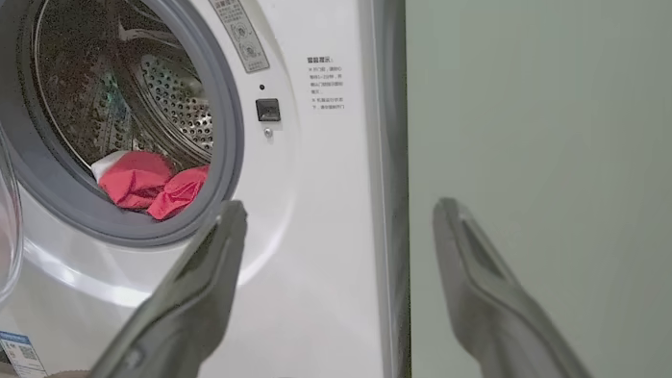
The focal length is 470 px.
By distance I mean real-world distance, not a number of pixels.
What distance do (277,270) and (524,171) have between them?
28.0cm

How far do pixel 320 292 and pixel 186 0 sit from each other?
33.3 centimetres

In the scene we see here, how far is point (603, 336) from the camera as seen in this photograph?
49.0cm

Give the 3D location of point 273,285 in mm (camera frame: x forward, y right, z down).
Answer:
(543, -72, 110)

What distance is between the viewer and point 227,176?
513mm

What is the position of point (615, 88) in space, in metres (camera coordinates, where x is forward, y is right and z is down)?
(0.384, 0.231, -0.083)

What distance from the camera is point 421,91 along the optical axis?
0.420 metres

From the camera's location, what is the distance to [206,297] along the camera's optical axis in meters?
0.084

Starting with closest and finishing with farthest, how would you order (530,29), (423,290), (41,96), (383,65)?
(530,29), (383,65), (423,290), (41,96)

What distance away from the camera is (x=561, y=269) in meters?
0.466

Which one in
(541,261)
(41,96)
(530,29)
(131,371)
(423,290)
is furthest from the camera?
(41,96)

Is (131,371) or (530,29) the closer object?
(131,371)

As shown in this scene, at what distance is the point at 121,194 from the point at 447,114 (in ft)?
1.481

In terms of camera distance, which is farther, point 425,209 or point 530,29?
point 425,209

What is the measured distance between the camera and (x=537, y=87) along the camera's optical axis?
1.302 ft

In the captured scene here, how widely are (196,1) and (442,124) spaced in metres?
0.257

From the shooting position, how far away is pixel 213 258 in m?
0.092

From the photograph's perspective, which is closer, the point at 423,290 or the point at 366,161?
the point at 366,161

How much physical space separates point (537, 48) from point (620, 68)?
0.068 metres

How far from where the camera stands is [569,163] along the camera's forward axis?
1.374 ft

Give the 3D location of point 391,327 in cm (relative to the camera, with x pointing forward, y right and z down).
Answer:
(55.3, 6.5, 16.1)

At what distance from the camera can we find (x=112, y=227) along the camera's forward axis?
608 mm

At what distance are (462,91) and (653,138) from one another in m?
0.164
